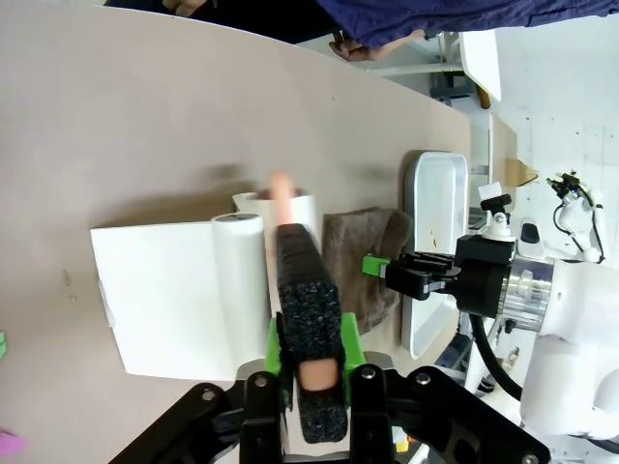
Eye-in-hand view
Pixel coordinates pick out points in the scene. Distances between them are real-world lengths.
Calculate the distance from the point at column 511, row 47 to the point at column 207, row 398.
approximately 3786 mm
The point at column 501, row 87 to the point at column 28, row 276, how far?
approximately 3742 mm
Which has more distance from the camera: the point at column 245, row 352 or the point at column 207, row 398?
the point at column 245, row 352
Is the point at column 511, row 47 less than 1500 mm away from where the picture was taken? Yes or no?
no
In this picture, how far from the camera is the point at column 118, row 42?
approximately 170 mm
